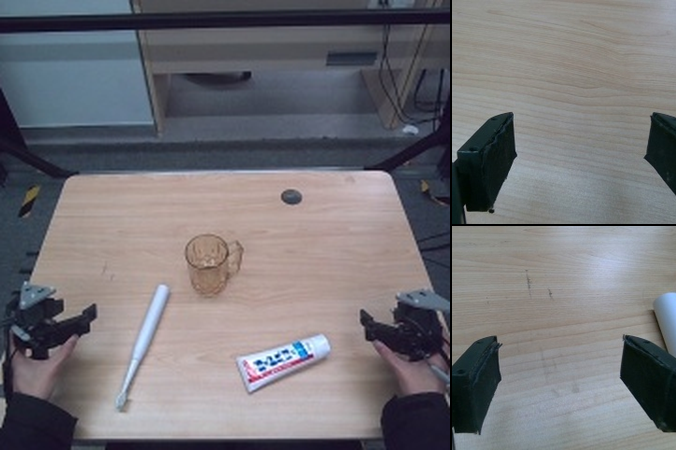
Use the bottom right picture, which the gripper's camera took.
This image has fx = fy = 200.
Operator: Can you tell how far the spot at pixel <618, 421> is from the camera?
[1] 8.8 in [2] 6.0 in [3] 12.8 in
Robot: 2
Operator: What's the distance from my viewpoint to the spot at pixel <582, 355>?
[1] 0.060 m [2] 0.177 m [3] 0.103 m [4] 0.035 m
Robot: 2
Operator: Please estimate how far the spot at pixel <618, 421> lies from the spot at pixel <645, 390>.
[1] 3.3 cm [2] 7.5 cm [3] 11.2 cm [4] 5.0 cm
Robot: 2
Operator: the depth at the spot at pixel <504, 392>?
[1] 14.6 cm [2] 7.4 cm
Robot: 1
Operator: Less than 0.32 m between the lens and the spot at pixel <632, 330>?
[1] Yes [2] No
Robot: 1
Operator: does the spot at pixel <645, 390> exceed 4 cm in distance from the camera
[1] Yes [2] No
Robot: 1
